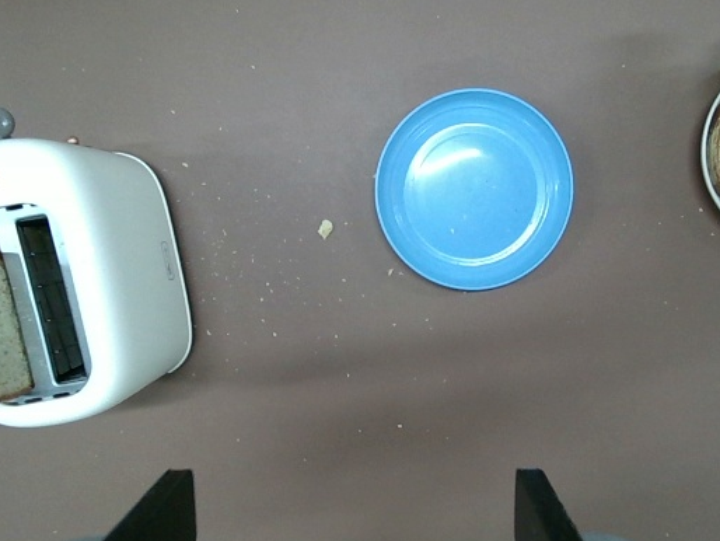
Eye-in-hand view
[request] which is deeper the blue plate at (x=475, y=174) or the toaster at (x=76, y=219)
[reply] The blue plate.
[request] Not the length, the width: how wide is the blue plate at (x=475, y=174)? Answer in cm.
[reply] Approx. 19.9 cm.
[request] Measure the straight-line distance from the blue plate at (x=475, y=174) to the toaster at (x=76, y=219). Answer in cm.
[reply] Approx. 36.0 cm.
